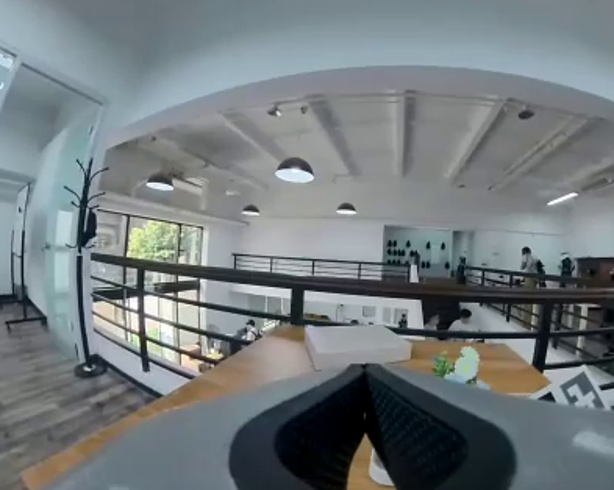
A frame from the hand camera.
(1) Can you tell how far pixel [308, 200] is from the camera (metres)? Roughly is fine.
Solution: 7.74
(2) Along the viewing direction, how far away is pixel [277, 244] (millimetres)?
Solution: 8288
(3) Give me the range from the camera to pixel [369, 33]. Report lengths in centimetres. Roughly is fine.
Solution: 116
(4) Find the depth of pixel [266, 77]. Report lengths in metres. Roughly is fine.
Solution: 1.40
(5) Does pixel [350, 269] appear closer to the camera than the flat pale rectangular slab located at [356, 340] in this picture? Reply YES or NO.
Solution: NO
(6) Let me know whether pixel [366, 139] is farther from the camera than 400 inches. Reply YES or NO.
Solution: NO
